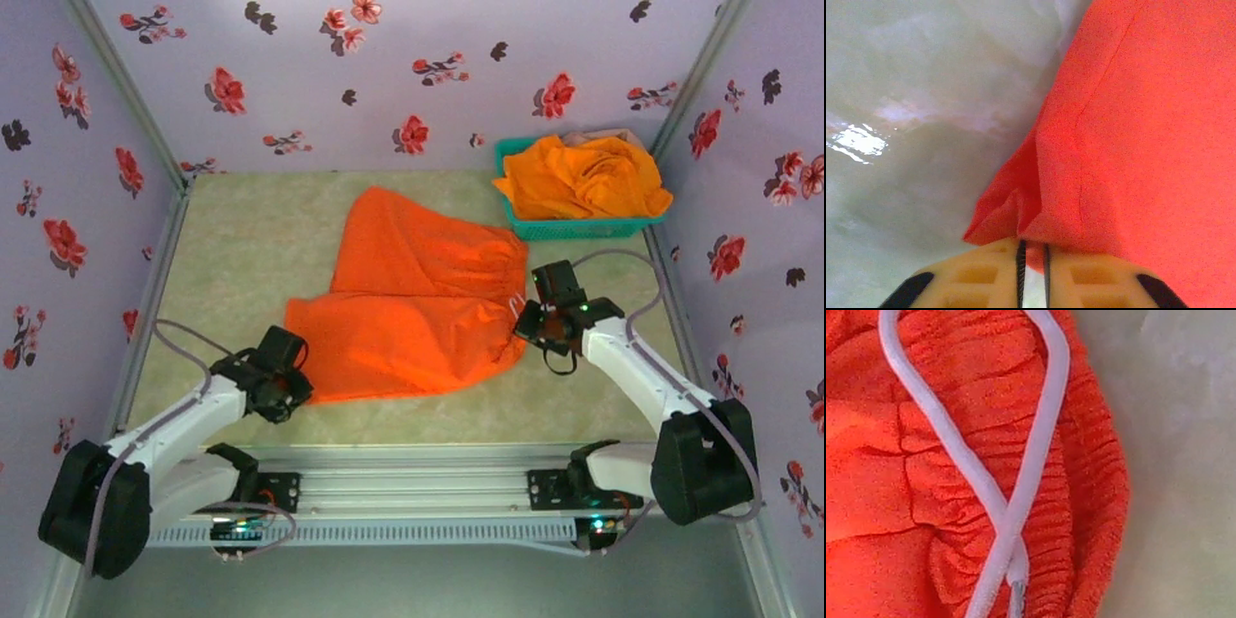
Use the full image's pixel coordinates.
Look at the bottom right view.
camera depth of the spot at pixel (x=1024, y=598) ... 14.6 cm.
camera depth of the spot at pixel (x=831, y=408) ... 16.8 cm.
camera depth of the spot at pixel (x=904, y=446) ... 17.0 cm.
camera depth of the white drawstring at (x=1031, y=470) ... 15.2 cm.
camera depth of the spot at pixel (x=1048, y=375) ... 15.6 cm.
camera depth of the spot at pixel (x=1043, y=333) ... 16.0 cm.
